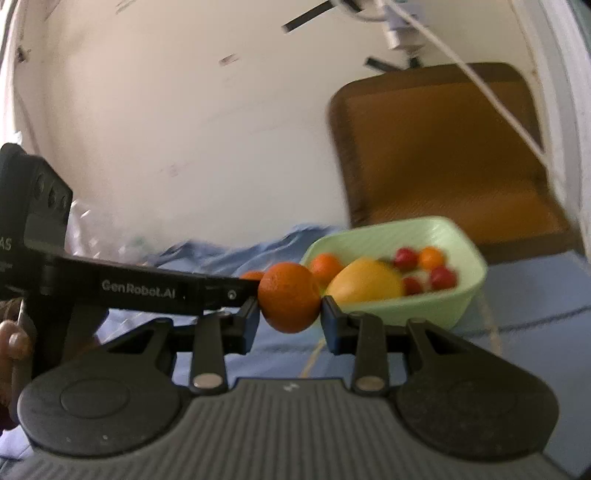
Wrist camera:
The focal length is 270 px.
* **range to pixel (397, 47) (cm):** 32
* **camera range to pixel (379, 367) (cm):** 6
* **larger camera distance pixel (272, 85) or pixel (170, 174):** pixel (170, 174)
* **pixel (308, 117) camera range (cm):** 43
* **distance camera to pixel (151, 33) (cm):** 44
